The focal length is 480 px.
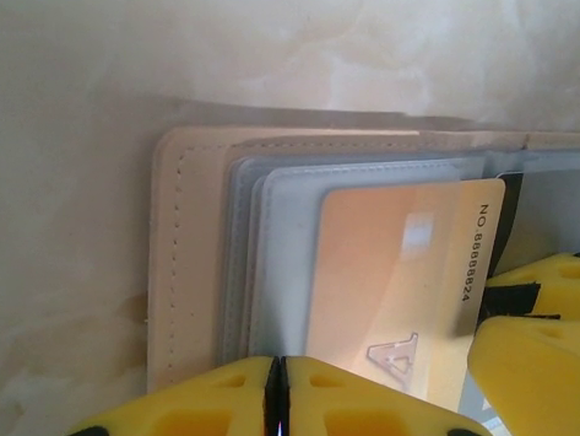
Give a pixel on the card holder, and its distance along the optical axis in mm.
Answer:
(196, 248), 84 mm

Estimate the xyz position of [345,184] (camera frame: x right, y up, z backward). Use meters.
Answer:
(0.010, 0.006, -0.091)

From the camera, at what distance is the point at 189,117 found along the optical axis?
8.0 centimetres

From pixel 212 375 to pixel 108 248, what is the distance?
0.03 metres

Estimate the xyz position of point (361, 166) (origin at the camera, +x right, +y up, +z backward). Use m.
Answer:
(0.013, 0.010, -0.092)

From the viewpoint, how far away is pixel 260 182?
0.269ft

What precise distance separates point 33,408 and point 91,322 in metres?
0.02

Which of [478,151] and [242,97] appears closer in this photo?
[242,97]

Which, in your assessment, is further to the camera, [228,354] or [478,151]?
[478,151]

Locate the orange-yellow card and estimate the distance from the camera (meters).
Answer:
[391,259], 0.103 meters

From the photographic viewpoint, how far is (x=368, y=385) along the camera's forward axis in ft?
0.26

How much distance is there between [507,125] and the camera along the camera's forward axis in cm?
12.8

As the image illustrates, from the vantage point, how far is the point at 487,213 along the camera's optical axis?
116 millimetres

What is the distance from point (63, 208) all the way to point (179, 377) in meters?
0.04

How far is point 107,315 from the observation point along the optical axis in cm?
8.3

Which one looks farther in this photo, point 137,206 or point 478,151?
point 478,151

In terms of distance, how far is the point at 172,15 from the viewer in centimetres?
7.3

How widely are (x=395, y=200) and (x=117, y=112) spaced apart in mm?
55

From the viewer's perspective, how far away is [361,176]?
0.09m
